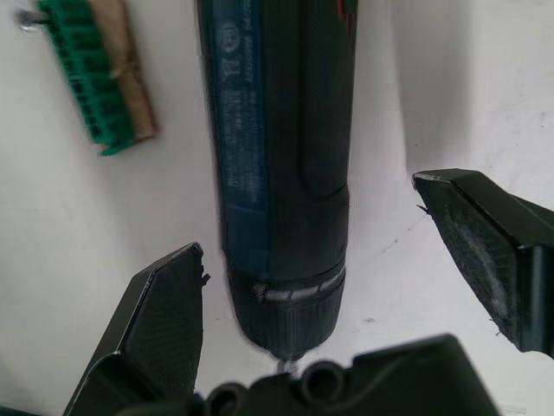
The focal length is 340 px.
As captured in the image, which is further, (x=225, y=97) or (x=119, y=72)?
(x=119, y=72)

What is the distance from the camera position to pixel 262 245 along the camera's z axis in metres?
0.09

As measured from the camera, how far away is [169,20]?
0.10 metres

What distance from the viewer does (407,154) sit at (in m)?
0.10

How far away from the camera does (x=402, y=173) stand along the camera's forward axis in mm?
106

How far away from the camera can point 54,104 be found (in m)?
0.13

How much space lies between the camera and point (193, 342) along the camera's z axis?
91mm

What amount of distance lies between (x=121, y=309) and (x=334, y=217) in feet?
0.19

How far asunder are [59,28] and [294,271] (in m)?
0.10

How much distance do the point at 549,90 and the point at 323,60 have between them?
61 mm

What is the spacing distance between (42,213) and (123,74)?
0.09 m

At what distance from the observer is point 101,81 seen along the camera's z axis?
0.358 ft

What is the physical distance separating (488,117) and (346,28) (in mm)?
49

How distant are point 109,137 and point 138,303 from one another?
0.07 m

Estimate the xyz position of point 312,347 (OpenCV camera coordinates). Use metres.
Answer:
(0.011, 0.043, 0.102)

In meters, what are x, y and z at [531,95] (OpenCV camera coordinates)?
(0.067, -0.029, 0.088)

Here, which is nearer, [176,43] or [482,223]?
[482,223]

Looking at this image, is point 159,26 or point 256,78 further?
point 159,26

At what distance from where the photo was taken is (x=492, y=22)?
0.08 meters

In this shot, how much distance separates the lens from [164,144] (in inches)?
4.86

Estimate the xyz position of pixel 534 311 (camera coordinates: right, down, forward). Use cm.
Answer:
(4.9, 2.0, 6.2)
